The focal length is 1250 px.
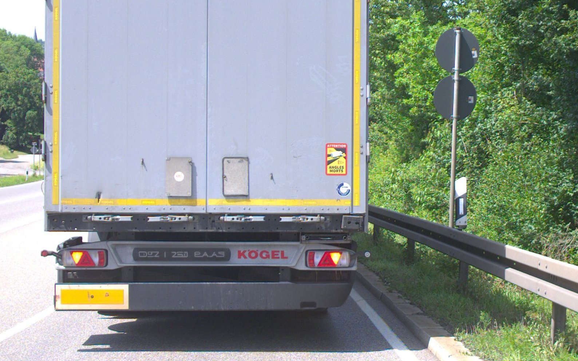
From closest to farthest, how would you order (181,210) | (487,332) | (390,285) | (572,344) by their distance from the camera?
1. (572,344)
2. (181,210)
3. (487,332)
4. (390,285)

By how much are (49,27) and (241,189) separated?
196cm

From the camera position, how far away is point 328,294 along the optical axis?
9.88 m

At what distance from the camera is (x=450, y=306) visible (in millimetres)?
12288

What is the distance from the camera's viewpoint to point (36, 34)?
967 centimetres

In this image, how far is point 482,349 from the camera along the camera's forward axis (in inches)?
377

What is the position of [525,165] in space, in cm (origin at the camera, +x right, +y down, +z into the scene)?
(380, -23, 2009)

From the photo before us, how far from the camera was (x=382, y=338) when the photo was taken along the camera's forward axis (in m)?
11.0

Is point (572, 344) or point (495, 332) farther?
point (495, 332)

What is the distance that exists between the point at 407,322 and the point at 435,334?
1.48m

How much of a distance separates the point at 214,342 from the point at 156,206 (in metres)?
1.52

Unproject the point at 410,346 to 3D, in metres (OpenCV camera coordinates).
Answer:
(1.02, 1.39, 10.46)

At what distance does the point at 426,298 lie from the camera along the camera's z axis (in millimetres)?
13194

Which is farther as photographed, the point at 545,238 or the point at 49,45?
the point at 545,238

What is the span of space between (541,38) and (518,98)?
9.38 feet

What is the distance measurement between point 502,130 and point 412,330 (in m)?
12.5

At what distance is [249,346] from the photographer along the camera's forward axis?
34.0 ft

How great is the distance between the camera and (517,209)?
1757cm

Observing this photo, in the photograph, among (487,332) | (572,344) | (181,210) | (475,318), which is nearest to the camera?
(572,344)

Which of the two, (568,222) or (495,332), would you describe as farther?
(568,222)

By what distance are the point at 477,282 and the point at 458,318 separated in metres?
1.92

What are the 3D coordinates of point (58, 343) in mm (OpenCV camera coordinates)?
(-1937, 1365, 10482)

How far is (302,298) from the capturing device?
9877 mm
